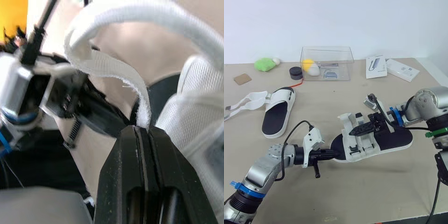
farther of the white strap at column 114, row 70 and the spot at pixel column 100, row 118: The spot at pixel column 100, row 118
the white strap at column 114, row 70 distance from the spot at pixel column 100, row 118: 9.4 cm
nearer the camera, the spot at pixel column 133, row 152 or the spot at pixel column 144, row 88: The spot at pixel column 133, row 152
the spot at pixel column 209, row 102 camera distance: 9.2 cm
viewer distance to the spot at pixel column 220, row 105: 8.5 cm
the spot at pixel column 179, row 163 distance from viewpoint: 6.4 cm
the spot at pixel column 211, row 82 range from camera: 9.1 cm
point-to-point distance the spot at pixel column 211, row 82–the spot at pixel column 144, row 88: 3.5 cm
